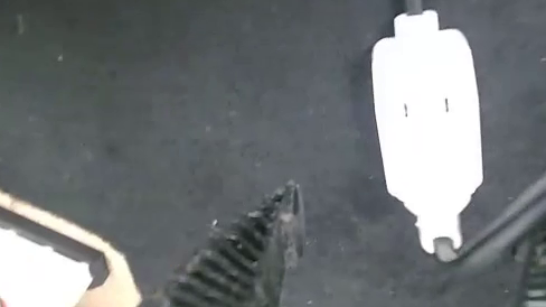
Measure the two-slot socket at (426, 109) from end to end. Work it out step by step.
True size ≈ 6.8 cm
Edges: (419, 15), (437, 237)
Size in the image = √((437 - 419)² + (237 - 15)²) = 223 px
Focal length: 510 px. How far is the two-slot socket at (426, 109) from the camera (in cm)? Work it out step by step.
Distance = focal length × true size / size in the image = 510 × 6.8 / 223 = 15.6 cm
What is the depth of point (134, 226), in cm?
20.1
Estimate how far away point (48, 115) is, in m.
0.179
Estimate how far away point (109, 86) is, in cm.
17.3
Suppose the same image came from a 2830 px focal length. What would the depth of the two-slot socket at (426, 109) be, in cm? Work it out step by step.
Distance = focal length × true size / size in the image = 2830 × 6.8 / 223 = 86.3 cm
